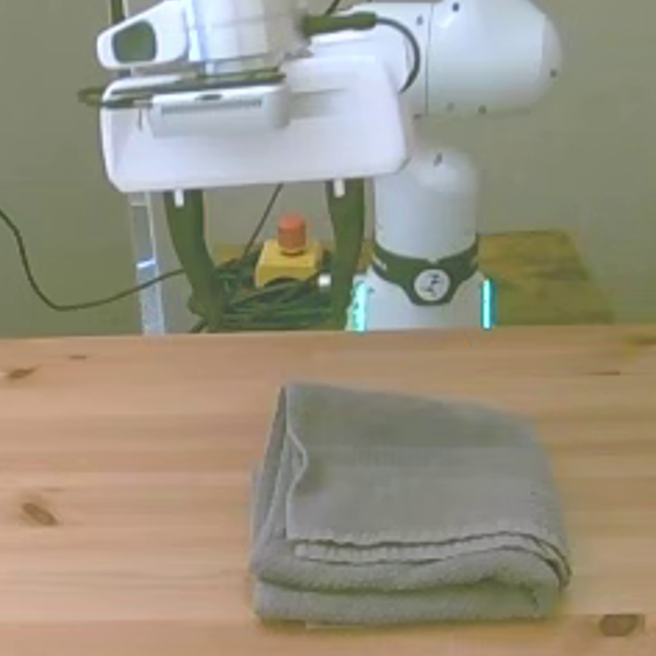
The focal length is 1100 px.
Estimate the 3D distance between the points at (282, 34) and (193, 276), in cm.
17.3
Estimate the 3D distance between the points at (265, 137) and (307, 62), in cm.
5.3
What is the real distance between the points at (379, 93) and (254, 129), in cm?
8.2
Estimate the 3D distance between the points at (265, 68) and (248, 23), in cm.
3.3
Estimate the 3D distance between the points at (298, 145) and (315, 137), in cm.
1.2
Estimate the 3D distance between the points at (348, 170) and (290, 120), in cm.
4.7
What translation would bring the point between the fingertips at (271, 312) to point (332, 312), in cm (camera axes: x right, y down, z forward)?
4.0, 0.2, -2.6
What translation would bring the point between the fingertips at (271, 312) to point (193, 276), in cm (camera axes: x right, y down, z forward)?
-5.3, -2.4, -0.5
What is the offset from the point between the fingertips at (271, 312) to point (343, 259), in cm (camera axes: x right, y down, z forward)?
4.7, -3.2, -3.1
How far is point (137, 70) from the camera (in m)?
0.684
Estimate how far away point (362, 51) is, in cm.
64.8
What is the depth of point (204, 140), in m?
0.698
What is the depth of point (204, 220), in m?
0.741
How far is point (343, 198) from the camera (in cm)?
69.3
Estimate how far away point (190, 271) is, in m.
0.747
